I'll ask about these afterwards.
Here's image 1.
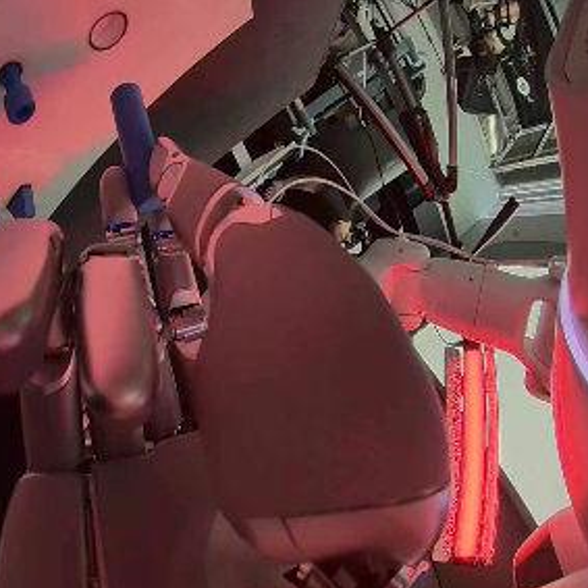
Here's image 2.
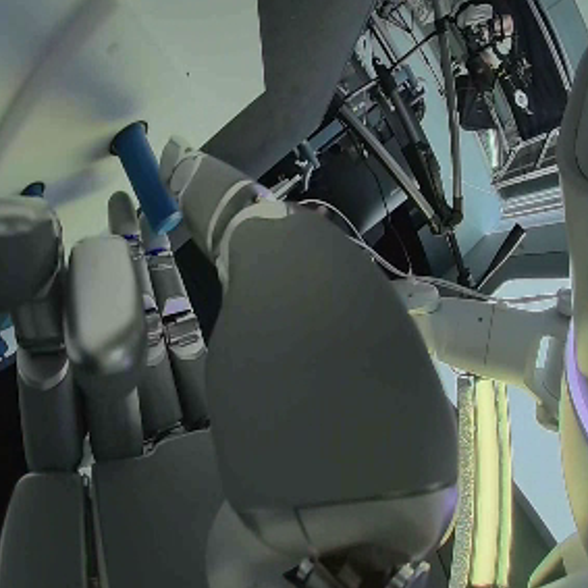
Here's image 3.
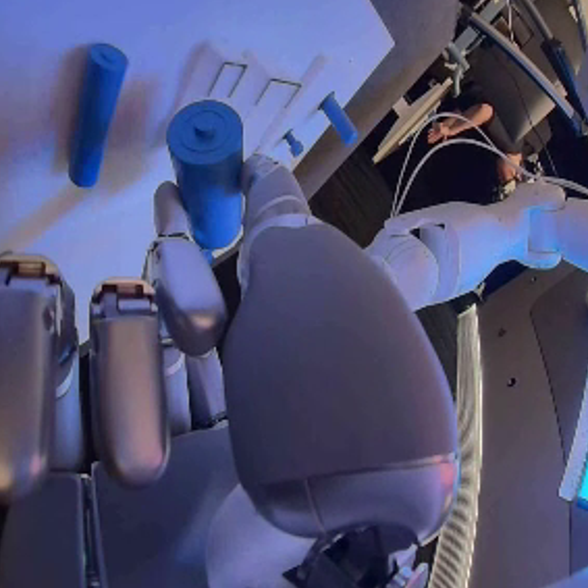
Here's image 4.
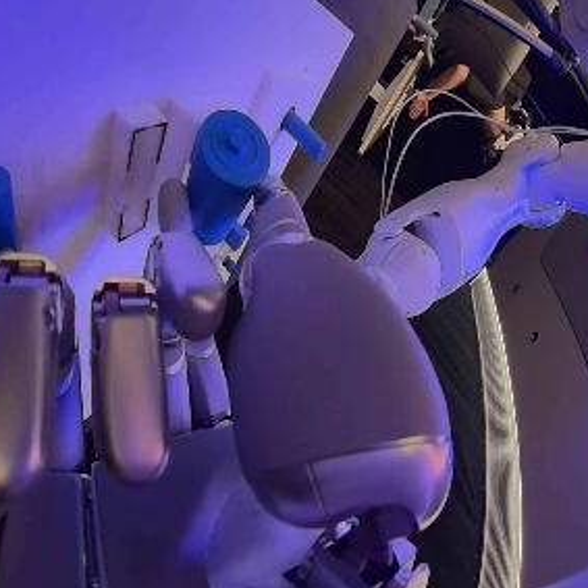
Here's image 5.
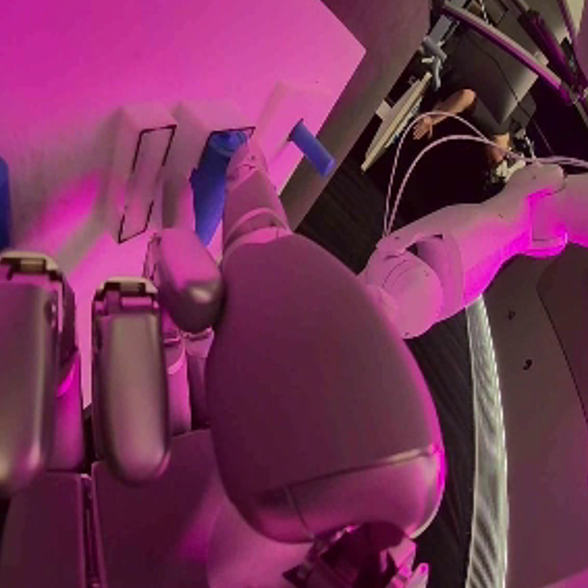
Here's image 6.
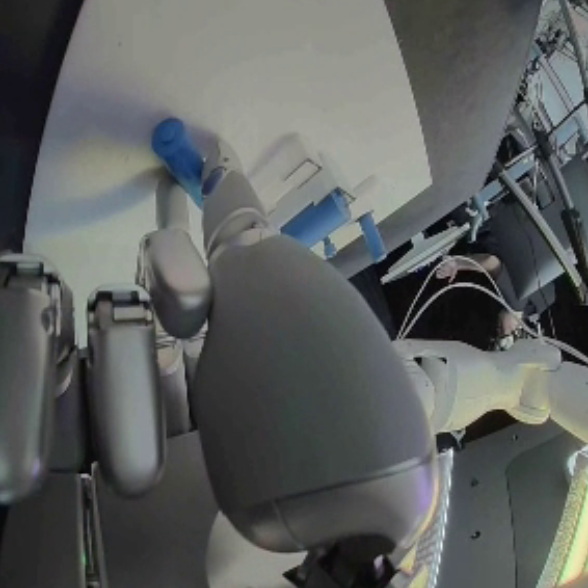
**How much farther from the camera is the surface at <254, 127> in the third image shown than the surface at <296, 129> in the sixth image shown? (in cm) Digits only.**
3.3

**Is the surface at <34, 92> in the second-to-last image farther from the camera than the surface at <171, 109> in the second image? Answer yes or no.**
No

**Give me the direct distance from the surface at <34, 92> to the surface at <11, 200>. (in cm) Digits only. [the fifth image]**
3.4

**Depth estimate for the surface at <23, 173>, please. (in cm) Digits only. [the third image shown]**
7.3

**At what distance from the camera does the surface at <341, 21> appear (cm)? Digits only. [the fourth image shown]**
21.6

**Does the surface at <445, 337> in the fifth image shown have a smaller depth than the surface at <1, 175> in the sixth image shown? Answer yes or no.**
No

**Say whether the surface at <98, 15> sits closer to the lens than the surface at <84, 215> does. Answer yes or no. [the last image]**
Yes

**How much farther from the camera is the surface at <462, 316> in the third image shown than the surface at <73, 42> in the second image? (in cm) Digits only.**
294.8

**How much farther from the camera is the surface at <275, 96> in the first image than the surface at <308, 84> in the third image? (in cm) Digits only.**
24.1

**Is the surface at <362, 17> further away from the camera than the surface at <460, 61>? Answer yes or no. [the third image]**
No

